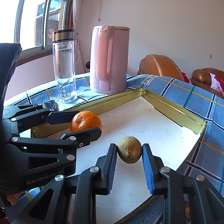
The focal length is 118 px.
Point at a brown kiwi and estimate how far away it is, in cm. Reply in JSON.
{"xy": [129, 151], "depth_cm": 10.8}
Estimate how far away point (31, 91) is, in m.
0.305
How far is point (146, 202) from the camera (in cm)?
8.9
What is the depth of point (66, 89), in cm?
30.2
